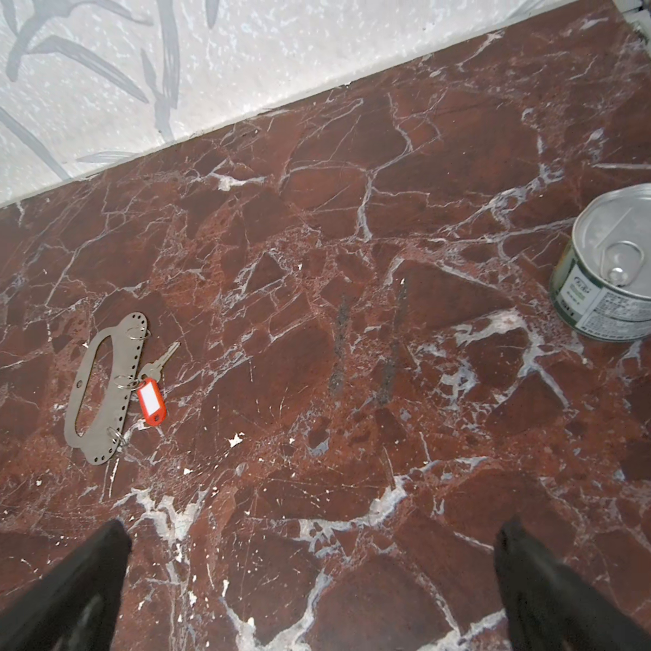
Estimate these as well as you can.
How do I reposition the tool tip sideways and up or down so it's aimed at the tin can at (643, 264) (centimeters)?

right: 19.9 cm and up: 2.3 cm

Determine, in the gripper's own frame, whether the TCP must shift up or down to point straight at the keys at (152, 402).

down

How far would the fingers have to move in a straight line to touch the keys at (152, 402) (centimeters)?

30.4 cm

